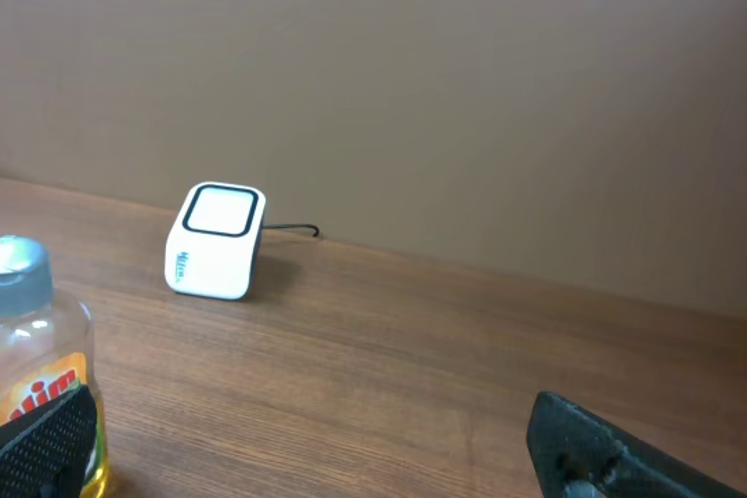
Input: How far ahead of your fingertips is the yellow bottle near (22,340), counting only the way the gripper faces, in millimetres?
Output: 89 millimetres.
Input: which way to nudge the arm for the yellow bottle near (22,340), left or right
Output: Left.
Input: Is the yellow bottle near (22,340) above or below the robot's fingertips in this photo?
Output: Above.
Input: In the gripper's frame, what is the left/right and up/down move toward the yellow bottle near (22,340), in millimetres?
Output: Left 128 millimetres, down 48 millimetres.
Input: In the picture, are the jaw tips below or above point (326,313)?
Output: Below.
